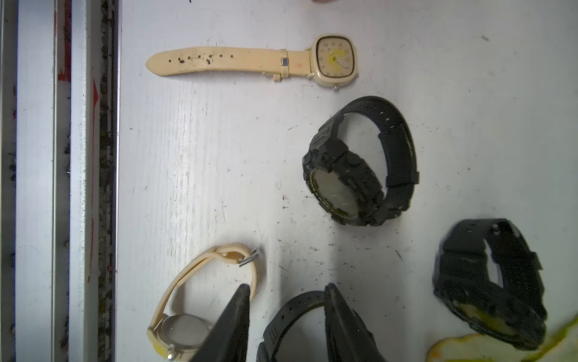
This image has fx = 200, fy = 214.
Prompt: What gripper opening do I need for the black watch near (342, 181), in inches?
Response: Probably around 3.1 in.

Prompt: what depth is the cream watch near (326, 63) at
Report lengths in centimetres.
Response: The cream watch near (326, 63) sits about 14.5 cm away.

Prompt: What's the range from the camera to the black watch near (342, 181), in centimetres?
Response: Estimated at 11.0 cm.

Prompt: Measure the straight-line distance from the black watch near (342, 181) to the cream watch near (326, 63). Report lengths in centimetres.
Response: About 8.6 cm apart.

